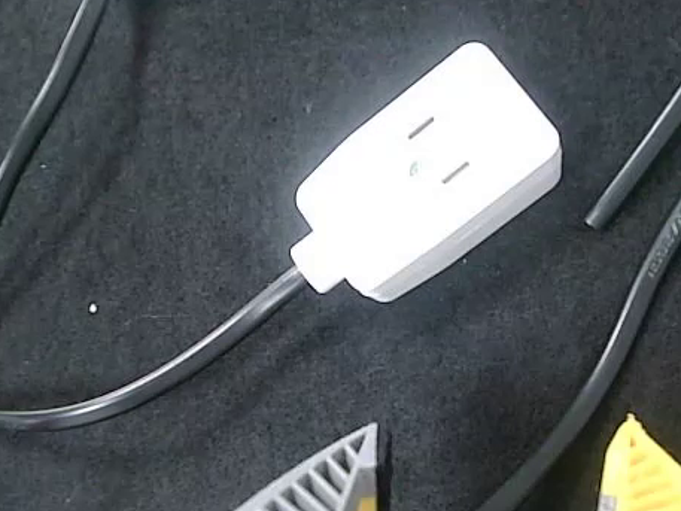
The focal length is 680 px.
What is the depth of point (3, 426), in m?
0.17
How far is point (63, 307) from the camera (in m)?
0.17
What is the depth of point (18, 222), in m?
0.18
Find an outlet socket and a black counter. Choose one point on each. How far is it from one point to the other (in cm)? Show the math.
Outlet socket: at (426, 172), depth ≈ 13.2 cm
Black counter: at (181, 110), depth ≈ 17.2 cm
Offset across the image ≈ 6.7 cm
Depth offset = 17.2 - 13.2 = 4.0 cm
Distance = √(offset across the image² + depth offset²) = √(6.7² + 4.0²) = 7.8 cm
